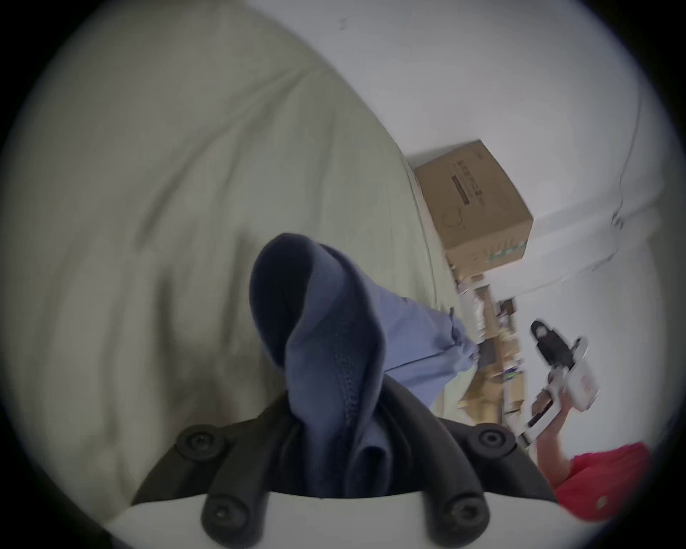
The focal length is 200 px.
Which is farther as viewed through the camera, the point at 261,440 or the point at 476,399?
the point at 476,399

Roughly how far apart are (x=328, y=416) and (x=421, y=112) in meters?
1.17

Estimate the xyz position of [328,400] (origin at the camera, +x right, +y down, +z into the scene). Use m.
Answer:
(-0.006, 0.051, 0.072)

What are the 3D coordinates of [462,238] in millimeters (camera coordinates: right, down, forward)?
(576, -178, 865)

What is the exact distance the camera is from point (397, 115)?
0.78m

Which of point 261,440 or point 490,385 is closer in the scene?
point 261,440

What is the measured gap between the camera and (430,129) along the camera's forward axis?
84.3cm

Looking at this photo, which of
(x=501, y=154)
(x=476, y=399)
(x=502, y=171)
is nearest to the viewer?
(x=502, y=171)

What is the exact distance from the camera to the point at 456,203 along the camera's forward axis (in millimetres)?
925

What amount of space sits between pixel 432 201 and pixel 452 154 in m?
0.37

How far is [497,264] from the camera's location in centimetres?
103.6

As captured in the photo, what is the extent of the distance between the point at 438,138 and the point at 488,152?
0.32 metres

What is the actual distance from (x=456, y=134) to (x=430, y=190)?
385 mm

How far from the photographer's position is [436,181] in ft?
3.40

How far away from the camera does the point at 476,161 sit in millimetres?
881

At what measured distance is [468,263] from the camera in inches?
39.90

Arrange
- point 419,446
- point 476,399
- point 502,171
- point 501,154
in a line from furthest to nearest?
point 476,399 → point 501,154 → point 502,171 → point 419,446

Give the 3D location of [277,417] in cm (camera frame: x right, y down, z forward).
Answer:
(-2.5, 5.3, 6.1)

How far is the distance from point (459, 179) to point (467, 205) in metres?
0.19

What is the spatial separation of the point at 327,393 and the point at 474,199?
3.698ft

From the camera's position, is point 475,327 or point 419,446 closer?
point 419,446

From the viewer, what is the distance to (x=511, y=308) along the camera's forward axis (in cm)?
241.1

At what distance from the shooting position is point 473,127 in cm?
77.9
